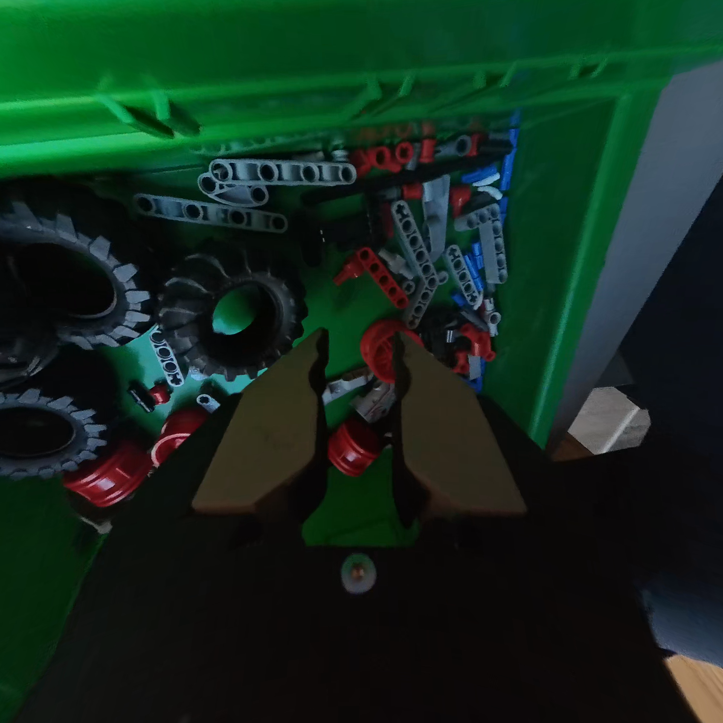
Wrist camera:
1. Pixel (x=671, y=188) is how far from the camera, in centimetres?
17.8 cm.
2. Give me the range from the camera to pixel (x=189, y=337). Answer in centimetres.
10.4 cm.
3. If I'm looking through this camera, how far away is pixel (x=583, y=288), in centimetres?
13.2 cm.
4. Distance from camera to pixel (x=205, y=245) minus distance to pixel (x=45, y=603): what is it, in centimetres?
-4.2 cm.
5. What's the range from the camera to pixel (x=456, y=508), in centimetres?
6.3 cm.
